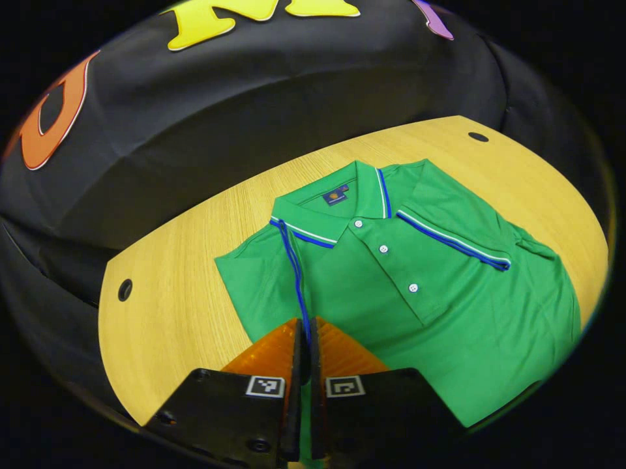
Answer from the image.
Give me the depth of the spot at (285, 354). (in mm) ~93mm
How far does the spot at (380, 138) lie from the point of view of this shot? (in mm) ~363mm
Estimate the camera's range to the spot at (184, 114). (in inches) ~8.8in
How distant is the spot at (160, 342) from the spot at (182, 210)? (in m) ~0.284m
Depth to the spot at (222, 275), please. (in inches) ~9.1in
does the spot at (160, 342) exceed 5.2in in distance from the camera yes
